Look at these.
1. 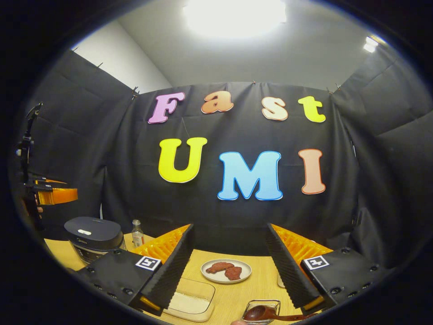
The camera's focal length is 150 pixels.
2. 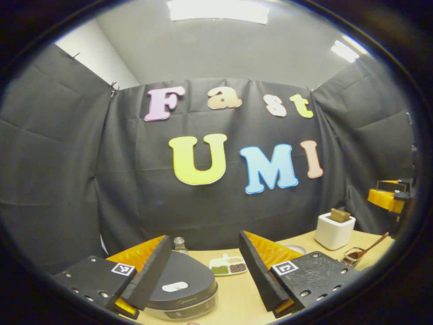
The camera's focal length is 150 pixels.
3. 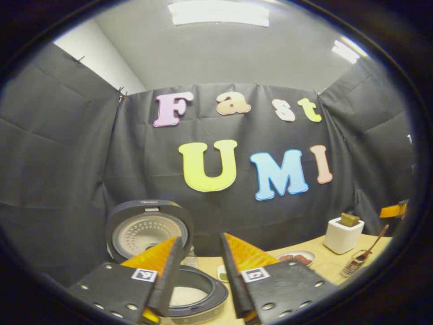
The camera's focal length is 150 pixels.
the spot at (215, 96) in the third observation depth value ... 108 centimetres.
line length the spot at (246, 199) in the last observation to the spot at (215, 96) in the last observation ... 92 centimetres.
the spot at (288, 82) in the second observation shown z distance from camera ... 210 centimetres.
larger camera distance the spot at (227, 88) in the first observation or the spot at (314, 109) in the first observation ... The spot at (227, 88) in the first observation.
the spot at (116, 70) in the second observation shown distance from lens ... 145 centimetres.
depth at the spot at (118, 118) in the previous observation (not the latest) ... 88 centimetres.
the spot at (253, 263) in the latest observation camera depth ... 7 centimetres.
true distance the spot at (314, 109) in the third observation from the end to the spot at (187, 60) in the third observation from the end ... 206 centimetres.
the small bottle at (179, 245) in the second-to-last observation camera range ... 50 centimetres.
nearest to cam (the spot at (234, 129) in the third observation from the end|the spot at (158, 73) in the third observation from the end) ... The spot at (234, 129) in the third observation from the end.
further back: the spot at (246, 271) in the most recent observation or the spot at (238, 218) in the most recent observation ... The spot at (238, 218) in the most recent observation.
